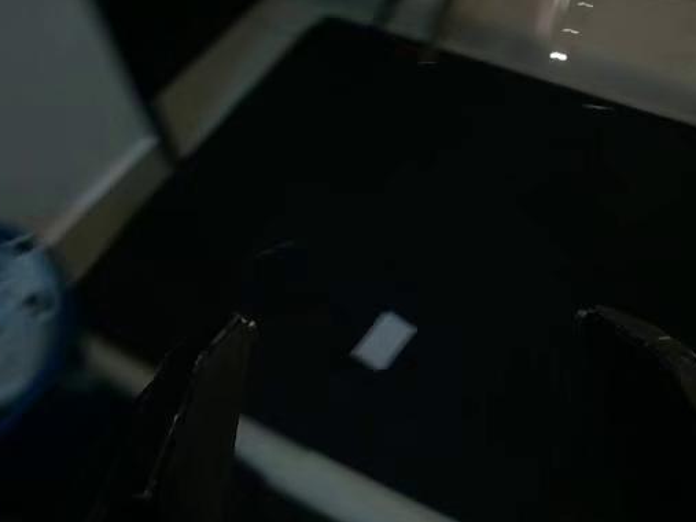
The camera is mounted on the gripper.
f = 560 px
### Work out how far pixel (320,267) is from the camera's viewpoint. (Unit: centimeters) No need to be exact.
Approximately 97cm

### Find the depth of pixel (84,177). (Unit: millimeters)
Approximately 938mm

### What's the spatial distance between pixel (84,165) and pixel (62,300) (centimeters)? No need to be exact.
Approximately 38cm

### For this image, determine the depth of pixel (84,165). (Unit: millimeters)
Approximately 929mm

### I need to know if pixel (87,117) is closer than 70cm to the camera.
Nope

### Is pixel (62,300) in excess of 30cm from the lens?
Yep

